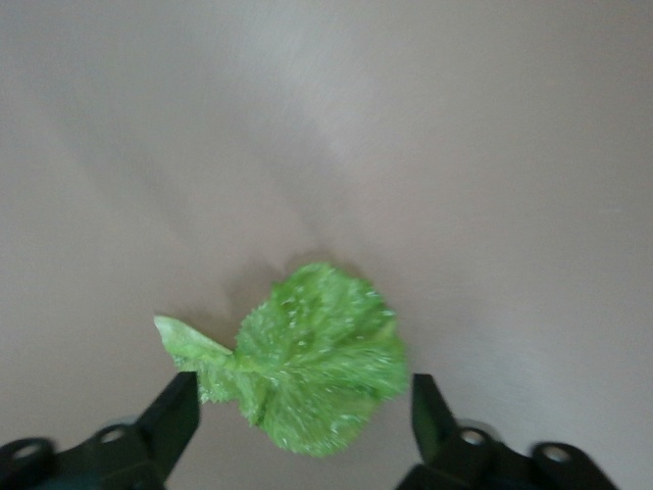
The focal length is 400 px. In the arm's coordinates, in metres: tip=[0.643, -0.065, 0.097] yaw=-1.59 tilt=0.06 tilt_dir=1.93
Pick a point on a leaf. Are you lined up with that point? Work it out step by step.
Leaf: pixel (311, 351)
Where the gripper would land: (322, 329)
Error right in the picture ≈ -0.008 m
Error up in the picture ≈ -0.015 m
Picture right, in the arm's axes = (cos(yaw), sin(yaw)) = (cos(-1.59), sin(-1.59)) = (-0.019, -1.000)
Picture up, in the arm's axes = (-sin(yaw), cos(yaw)) = (1.000, -0.019)
Move = error right * picture right + error up * picture up = -0.008 * (-0.019, -1.000) + (-0.015) * (1.000, -0.019) = (-0.015, 0.008) m
New position = tip + move = (0.643, -0.065) + (-0.015, 0.008) = (0.628, -0.057) m
Length of the move = sqrt((-0.015)^2 + 0.008^2) = 0.017 m
Lined up (within 0.02 m)? 0.017 < 0.02, so yes
